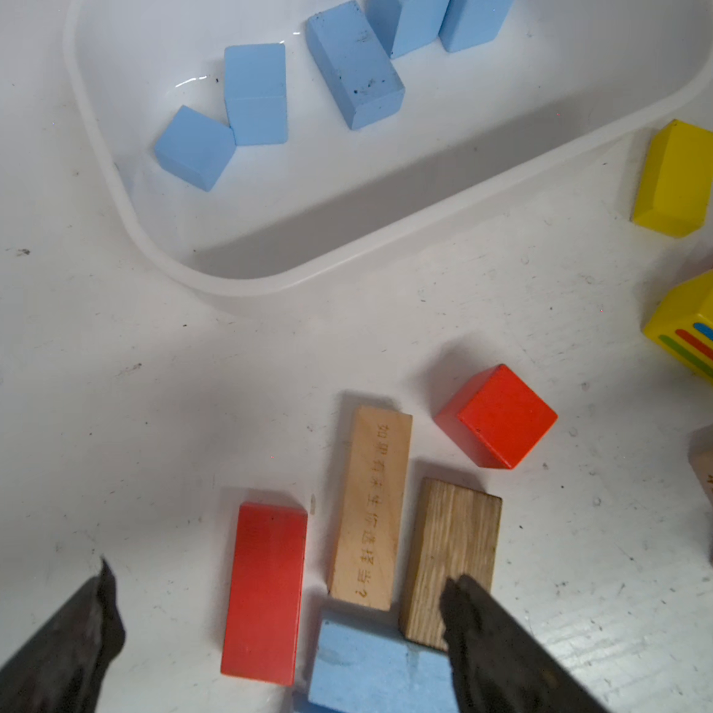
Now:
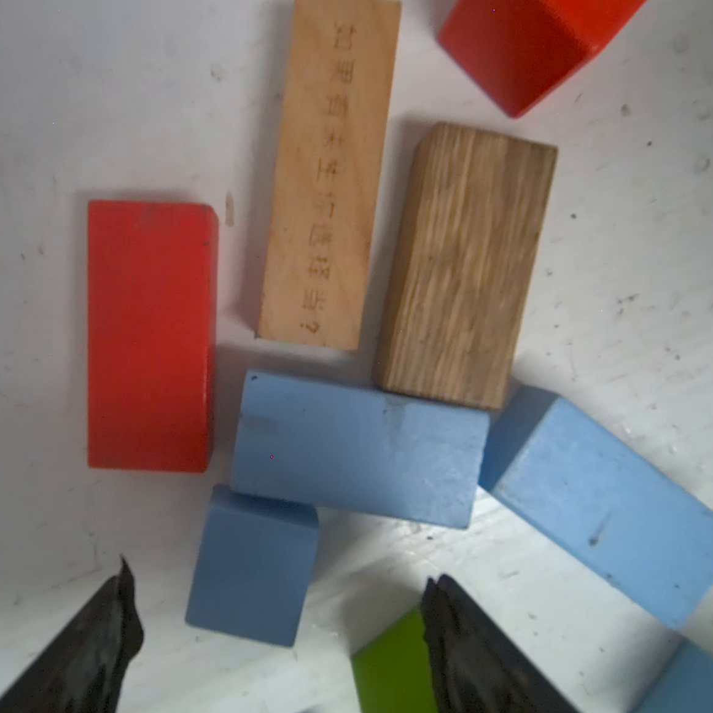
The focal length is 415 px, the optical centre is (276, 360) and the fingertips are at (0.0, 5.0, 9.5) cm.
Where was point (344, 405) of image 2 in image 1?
[381, 648]
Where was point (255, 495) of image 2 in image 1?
[323, 706]
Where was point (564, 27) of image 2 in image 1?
[494, 453]
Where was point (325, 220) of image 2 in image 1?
[371, 528]
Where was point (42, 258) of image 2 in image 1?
[200, 524]
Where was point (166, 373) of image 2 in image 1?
[275, 615]
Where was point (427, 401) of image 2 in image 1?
[433, 650]
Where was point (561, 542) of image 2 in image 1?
out of view
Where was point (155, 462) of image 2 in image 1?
[261, 674]
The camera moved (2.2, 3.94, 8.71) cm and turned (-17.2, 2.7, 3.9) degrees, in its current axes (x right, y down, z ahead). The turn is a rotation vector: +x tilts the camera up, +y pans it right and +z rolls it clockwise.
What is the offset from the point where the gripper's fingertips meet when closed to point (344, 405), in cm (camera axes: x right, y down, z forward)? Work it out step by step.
Match in image 1: (381, 648)
Lens distortion: small, but non-square pixels can throw off triangulation
Depth ≈ 10.1 cm
Right of the camera = (x - centre x) × depth / focal length = (344 - 276) × 10.1 / 415 = 1.7 cm
Down from the camera = (y - centre y) × depth / focal length = (405 - 360) × 10.1 / 415 = 1.1 cm
From the fingertips = (right, down, depth) - fingertips = (1.7, 1.1, 10.1) - (0.0, 5.0, 9.5) = (1.7, -3.9, 0.6) cm
Between the fingers? no
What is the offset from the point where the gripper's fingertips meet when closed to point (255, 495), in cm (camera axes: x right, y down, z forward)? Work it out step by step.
Match in image 1: (323, 706)
Lens distortion: small
Corrected for the turn = (323, 706) rotated by (17.2, -2.7, -3.9) degrees = (313, 529)
Parallax in x = 313 - 255 = 58 px
Pixels from centre = 313 - 276 = 37 px
Depth = (focal length × move right - pixels from centre × move ahead) / parallax = (415 × 2.2 - 37 × 8.71) / 58 = (913 - 322.27) / 58 = 590.73 / 58 = 10.2 cm
Right of the camera ≈ -0.5 cm
Down from the camera ≈ 3.1 cm
From the fingertips = (right, down, depth) - fingertips = (-0.5, 3.1, 10.2) - (0.0, 5.0, 9.5) = (-0.5, -1.9, 0.7) cm
Between the fingers? maybe
